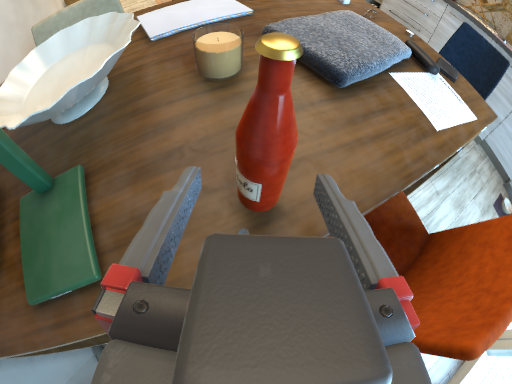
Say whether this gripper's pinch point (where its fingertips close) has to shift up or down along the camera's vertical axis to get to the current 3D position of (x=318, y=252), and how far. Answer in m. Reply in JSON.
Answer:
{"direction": "down", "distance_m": 0.020}

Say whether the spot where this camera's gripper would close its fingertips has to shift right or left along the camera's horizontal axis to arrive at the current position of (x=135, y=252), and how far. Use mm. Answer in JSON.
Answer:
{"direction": "left", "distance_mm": 49}

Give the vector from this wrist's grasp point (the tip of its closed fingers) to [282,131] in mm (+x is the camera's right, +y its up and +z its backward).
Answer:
(20, 41, -20)

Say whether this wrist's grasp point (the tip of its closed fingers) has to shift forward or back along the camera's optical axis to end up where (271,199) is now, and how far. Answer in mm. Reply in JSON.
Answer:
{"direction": "forward", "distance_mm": 124}

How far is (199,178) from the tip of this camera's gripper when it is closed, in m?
0.041

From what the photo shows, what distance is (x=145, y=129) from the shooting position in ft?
1.250

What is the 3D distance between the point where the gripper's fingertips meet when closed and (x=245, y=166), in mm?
67

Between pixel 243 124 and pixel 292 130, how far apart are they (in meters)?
0.042

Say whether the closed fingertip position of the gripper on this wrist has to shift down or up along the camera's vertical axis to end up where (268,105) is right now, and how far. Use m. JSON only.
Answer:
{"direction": "up", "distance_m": 0.056}

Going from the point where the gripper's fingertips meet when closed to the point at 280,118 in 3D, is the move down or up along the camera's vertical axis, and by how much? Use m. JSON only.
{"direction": "up", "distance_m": 0.049}

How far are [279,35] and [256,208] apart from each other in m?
0.217

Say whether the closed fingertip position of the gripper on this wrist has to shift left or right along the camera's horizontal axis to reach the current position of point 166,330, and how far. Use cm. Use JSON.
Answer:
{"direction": "left", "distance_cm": 2.3}

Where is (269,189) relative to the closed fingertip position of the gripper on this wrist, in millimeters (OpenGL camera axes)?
(13, -5, -95)

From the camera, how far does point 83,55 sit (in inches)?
16.29

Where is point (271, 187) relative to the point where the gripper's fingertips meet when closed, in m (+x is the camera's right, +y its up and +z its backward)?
(0.015, -0.003, -0.092)

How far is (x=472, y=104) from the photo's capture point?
0.515 metres

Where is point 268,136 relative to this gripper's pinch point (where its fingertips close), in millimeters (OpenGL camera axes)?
(8, 37, -22)

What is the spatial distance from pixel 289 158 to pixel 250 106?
6.5 centimetres

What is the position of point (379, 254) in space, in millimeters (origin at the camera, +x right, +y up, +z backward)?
(53, -27, -91)

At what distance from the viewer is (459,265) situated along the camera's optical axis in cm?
40.1
